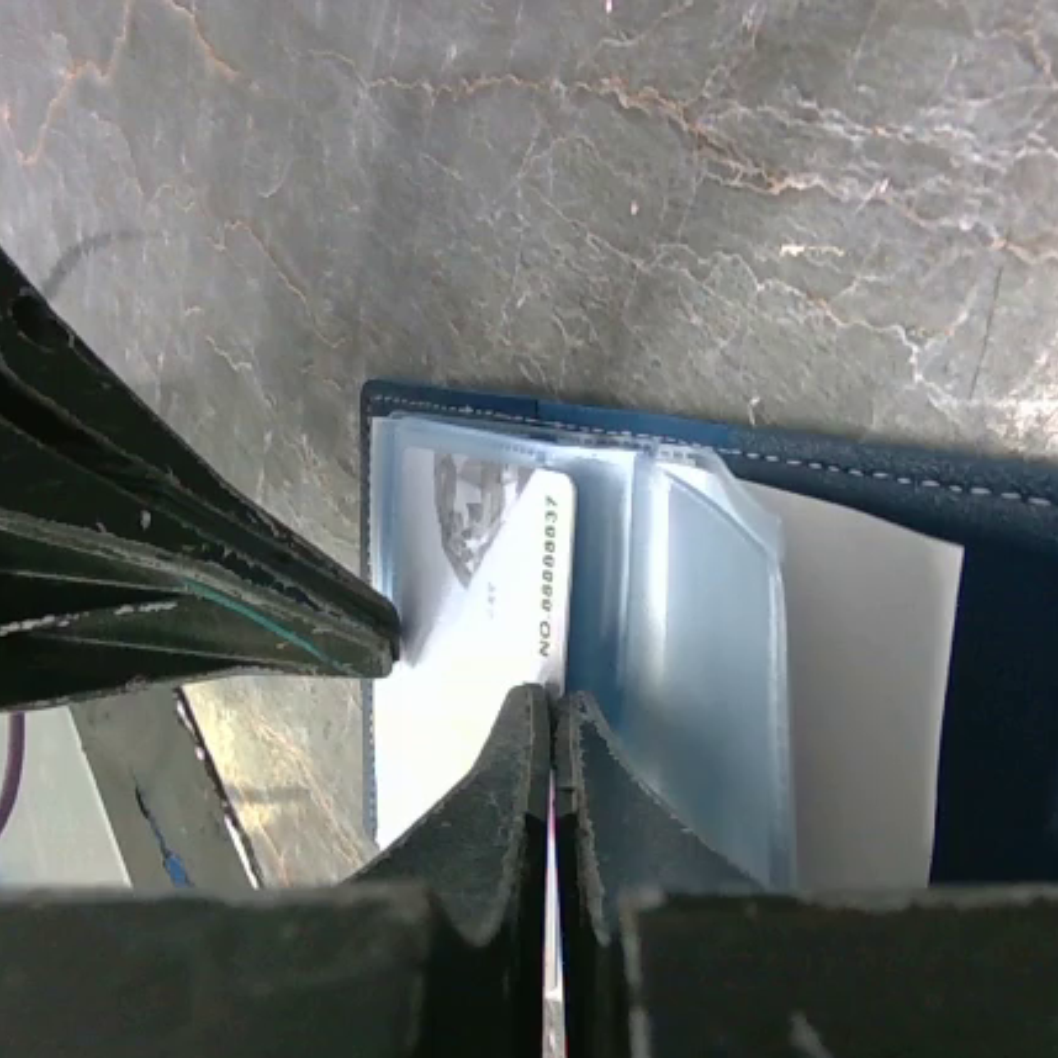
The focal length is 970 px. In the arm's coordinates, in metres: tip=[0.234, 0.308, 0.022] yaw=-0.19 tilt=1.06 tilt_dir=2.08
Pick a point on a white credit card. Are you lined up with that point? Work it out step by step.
White credit card: pixel (479, 529)
Where the gripper would land if it went straight down: (596, 698)
Gap right in the picture ~ -0.022 m
Gap up in the picture ~ 0.026 m
Picture right, in the arm's axes = (cos(yaw), sin(yaw)) = (cos(-0.19), sin(-0.19)) = (0.982, -0.189)
Picture up, in the arm's axes = (-sin(yaw), cos(yaw)) = (0.189, 0.982)
Move = gap right * picture right + gap up * picture up = -0.022 * (0.982, -0.189) + 0.026 * (0.189, 0.982) = (-0.017, 0.030) m
Target = tip + move = (0.234, 0.308) + (-0.017, 0.030) = (0.217, 0.338) m
Distance to move = sqrt((-0.017)**2 + 0.030**2) = 0.034 m
Lined up (within 0.02 m)? 0.034 >= 0.02, so no
